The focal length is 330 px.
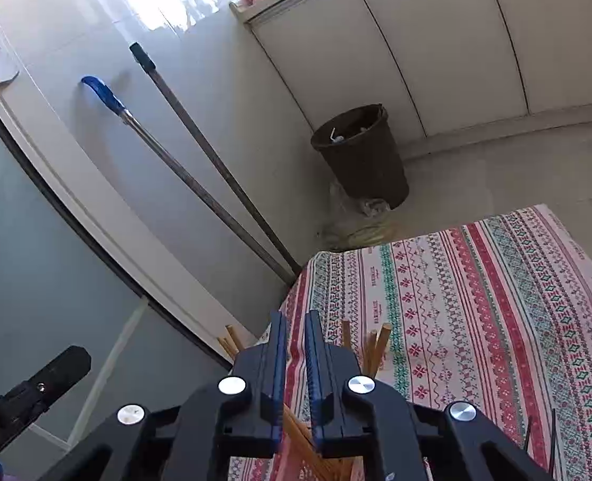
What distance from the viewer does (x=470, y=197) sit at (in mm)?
876

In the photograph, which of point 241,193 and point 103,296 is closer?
point 103,296

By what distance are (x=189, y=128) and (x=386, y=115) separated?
59.0 centimetres

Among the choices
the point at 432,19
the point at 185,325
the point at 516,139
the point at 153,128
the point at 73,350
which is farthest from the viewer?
the point at 516,139

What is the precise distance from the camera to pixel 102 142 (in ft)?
1.66

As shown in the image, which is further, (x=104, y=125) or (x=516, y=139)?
(x=516, y=139)

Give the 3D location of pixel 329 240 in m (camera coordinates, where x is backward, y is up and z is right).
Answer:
(-1.048, 0.001, 0.108)

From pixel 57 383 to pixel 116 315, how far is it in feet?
0.99

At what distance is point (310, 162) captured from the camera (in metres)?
1.13

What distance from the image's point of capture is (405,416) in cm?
6.6

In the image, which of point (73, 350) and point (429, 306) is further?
point (429, 306)

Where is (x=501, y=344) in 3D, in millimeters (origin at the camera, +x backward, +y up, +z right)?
(-306, -118, 236)

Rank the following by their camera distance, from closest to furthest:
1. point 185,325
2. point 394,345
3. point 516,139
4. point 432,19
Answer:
point 394,345 < point 185,325 < point 432,19 < point 516,139

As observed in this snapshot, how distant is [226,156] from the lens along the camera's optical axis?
792 mm

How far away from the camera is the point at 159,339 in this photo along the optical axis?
0.46 meters

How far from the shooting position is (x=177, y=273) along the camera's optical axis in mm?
496

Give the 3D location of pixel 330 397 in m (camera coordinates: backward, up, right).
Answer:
(-0.077, -0.041, 0.009)

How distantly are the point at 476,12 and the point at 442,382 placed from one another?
3.241 ft

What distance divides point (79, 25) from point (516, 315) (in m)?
0.90

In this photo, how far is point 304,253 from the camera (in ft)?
3.26

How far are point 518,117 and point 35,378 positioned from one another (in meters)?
1.28

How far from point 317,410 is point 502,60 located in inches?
44.12

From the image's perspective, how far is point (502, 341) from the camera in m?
0.31
